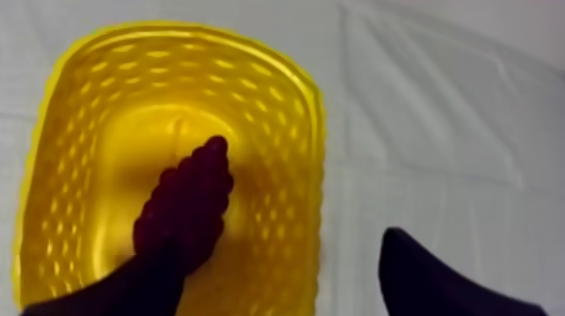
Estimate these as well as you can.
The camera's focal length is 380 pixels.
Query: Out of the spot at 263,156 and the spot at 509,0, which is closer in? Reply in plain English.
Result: Closer: the spot at 263,156
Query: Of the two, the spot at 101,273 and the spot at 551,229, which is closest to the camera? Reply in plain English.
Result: the spot at 101,273
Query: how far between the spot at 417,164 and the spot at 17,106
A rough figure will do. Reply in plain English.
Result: Looks like 39cm.
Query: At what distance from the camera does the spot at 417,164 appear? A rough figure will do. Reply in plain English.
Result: I'd say 38cm.
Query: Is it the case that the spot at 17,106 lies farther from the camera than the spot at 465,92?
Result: no
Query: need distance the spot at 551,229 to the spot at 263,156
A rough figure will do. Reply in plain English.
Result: My estimate is 41cm.
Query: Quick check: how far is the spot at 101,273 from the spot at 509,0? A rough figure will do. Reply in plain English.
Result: roughly 54cm
